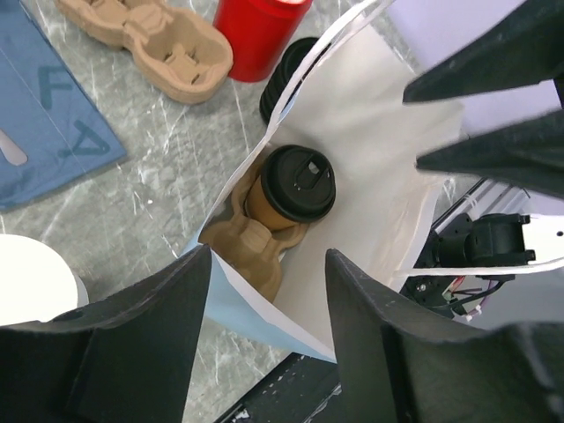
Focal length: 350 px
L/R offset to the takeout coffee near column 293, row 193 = 0.6 inches to the right
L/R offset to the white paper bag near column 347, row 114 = 2.6 inches to the right
